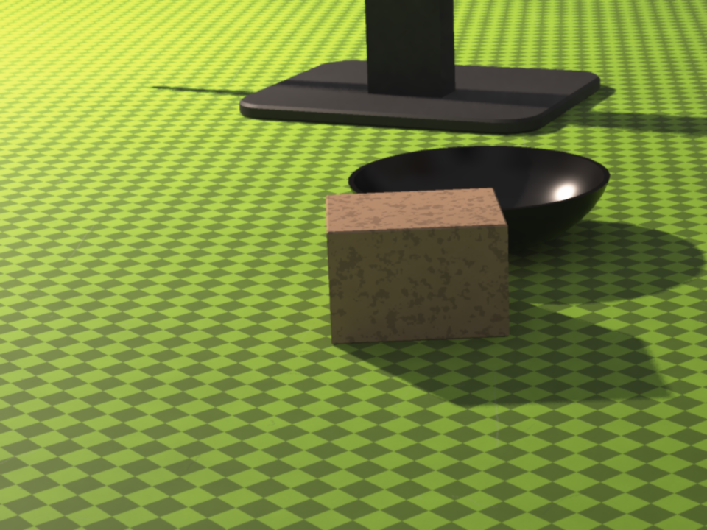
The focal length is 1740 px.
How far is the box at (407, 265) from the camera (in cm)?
73.9
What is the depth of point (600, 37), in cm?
143.1
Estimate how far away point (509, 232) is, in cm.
82.9
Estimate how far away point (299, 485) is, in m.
0.61
